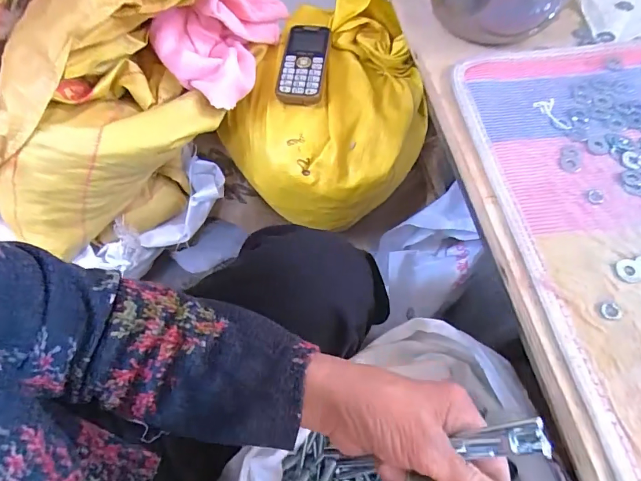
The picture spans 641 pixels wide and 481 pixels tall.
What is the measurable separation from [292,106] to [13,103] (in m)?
0.302

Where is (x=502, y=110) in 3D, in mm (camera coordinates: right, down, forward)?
(184, -133, 418)

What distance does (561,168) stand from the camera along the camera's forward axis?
0.384 metres

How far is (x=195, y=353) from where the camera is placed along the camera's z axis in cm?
29.0

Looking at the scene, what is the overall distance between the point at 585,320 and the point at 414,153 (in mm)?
296

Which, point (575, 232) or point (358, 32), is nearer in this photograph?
point (575, 232)

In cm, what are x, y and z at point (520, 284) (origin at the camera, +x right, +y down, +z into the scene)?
(15.8, 3.4, 33.1)

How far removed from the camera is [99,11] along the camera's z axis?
0.383m

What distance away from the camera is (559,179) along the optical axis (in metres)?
0.377

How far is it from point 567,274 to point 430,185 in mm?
286

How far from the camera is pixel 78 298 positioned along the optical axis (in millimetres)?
293

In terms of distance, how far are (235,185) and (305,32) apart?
0.758 ft

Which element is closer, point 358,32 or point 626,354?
point 626,354

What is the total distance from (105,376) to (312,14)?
53.6 cm

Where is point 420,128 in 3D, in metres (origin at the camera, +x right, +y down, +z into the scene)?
(0.132, -0.150, 0.546)

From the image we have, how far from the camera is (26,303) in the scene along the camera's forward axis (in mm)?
257

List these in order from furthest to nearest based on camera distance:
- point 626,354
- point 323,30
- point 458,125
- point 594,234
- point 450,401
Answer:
point 323,30
point 458,125
point 594,234
point 626,354
point 450,401

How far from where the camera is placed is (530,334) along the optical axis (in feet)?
1.044

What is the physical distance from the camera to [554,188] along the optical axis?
1.217 feet

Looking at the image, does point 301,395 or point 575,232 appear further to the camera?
point 575,232

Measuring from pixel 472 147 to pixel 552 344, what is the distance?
0.634ft

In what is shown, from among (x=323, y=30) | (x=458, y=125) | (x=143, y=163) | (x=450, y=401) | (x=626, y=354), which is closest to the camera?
(x=450, y=401)

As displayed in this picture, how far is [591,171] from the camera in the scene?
0.387 m
